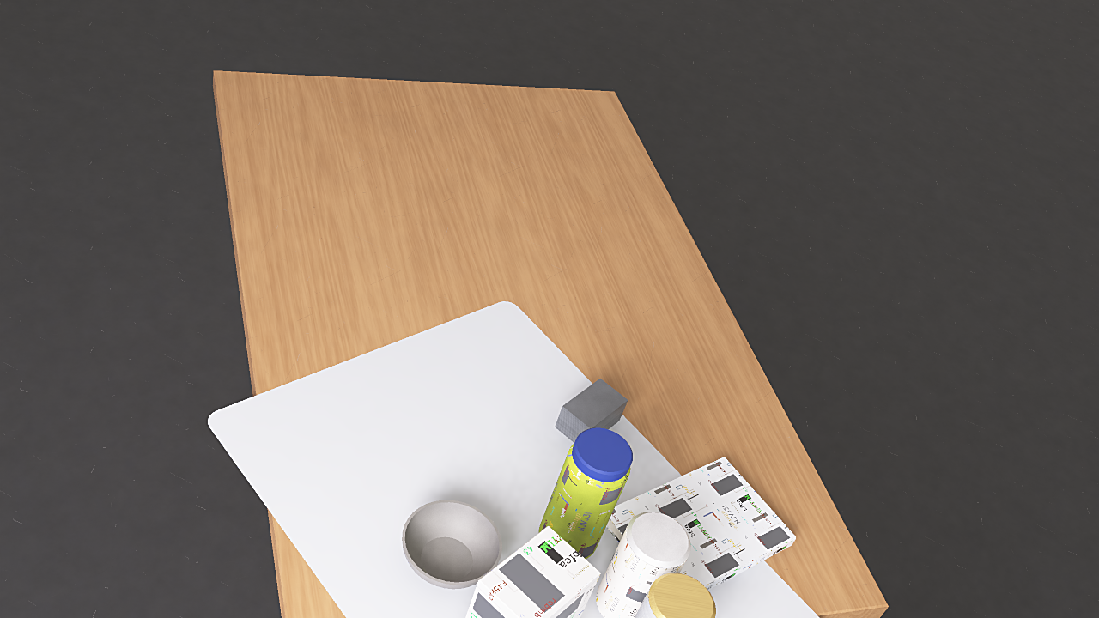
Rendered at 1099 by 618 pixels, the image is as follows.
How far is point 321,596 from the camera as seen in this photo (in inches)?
44.67

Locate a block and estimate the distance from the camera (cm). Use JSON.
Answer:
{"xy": [591, 410], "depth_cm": 135.1}

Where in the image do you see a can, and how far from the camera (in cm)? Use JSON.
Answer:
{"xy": [641, 562], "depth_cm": 111.3}

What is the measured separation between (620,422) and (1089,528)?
1.893 meters

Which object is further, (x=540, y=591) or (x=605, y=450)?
(x=605, y=450)

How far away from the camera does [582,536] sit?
119.9 cm

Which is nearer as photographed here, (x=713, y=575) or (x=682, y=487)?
(x=713, y=575)

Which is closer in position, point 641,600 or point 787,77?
point 641,600

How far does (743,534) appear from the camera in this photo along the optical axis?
4.265ft

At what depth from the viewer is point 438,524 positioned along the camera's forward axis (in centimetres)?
121.3

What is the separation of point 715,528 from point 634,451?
138mm

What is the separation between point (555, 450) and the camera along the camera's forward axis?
1345mm

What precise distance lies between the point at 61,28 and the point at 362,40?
2.846 feet

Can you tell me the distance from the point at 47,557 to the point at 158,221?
97.0cm

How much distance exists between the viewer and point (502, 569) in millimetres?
1012

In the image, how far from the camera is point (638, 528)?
3.714 feet

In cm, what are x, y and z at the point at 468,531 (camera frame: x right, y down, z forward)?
(-8.5, 23.4, 121.6)

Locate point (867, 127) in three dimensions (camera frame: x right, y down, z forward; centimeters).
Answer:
(109.3, -62.4, 397.9)

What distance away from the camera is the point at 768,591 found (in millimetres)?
1268
